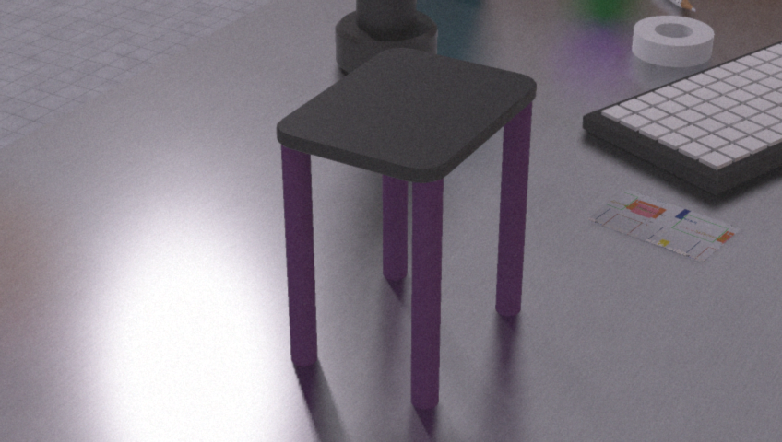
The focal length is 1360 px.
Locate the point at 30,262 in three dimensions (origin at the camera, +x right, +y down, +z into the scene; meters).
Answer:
(-0.229, 0.027, 0.866)

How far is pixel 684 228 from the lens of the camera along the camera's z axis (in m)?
0.90

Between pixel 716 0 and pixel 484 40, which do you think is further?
pixel 716 0

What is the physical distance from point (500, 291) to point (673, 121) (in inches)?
10.52

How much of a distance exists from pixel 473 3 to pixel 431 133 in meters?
0.58

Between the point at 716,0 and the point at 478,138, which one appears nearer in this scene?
the point at 478,138

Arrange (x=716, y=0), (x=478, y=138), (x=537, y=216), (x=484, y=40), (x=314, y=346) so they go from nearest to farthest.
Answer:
(x=478, y=138)
(x=314, y=346)
(x=537, y=216)
(x=484, y=40)
(x=716, y=0)

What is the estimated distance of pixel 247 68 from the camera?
1.13m

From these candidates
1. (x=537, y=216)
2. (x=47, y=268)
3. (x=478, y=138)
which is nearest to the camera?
(x=478, y=138)

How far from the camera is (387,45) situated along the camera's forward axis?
1.08 metres

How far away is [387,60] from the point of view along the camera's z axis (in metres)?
0.77

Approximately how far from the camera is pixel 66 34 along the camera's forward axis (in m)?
3.26

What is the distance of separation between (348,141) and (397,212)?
0.14 meters

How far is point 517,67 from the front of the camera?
1.13 metres

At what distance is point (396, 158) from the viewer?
2.195 feet

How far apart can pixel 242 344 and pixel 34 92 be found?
2321 millimetres

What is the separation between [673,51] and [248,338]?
49.9 cm

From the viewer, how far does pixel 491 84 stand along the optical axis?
744 mm

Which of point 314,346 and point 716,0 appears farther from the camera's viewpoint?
point 716,0

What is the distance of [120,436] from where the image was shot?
28.27 inches

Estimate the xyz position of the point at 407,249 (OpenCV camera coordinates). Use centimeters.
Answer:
(1.0, 1.7, 84.3)

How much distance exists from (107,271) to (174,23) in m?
2.54

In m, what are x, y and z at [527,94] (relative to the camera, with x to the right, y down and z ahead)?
(0.073, -0.068, 0.734)
